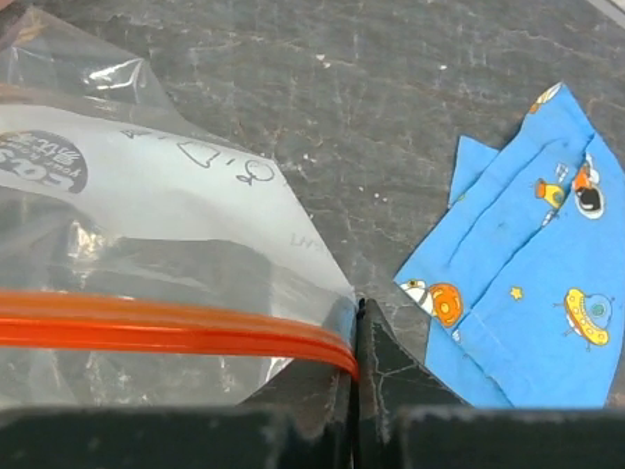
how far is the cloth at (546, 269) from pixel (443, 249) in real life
9.9 cm

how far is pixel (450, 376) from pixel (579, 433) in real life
39.5 cm

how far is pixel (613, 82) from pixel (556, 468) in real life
59.5 cm

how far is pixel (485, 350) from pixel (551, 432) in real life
40.9 cm

